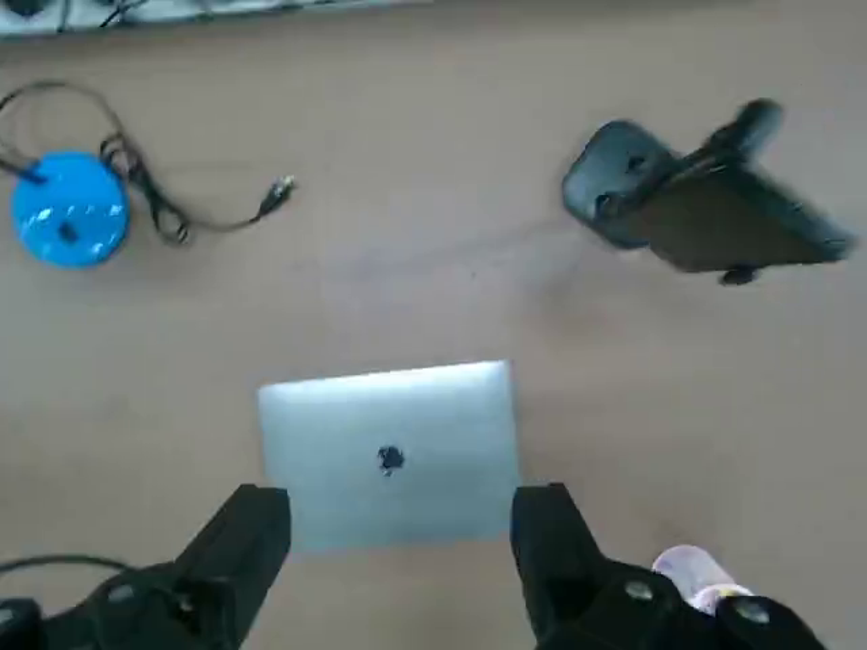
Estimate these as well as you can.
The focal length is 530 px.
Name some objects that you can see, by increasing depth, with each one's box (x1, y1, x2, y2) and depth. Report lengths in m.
- blue round device: [12, 152, 129, 267]; 0.625 m
- silver laptop: [259, 362, 520, 552]; 0.626 m
- black cable: [0, 80, 294, 245]; 0.630 m

